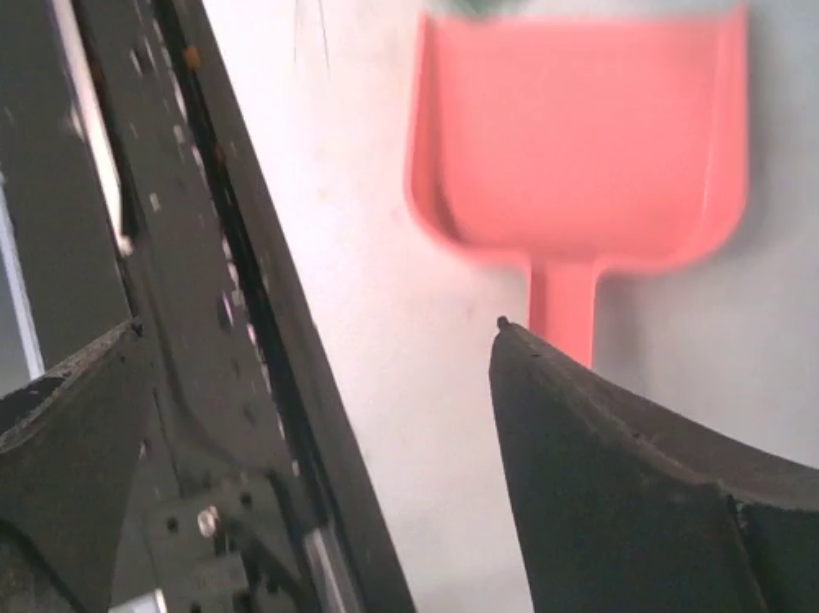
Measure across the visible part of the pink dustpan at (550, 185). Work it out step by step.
Actual span ≈ 13.8 cm
Edges: (409, 185), (746, 185)
Span in the image = 746 − 409 = 337 px
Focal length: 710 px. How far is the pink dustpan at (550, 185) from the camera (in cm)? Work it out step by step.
Distance from the camera = focal length × actual span ÷ span in the image = 710 × 13.8 ÷ 337 = 29.1 cm
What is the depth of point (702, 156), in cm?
30.6
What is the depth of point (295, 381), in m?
0.346
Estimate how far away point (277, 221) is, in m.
0.361
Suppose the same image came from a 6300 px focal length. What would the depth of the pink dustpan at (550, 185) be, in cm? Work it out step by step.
Distance from the camera = focal length × actual span ÷ span in the image = 6300 × 13.8 ÷ 337 = 258.0 cm
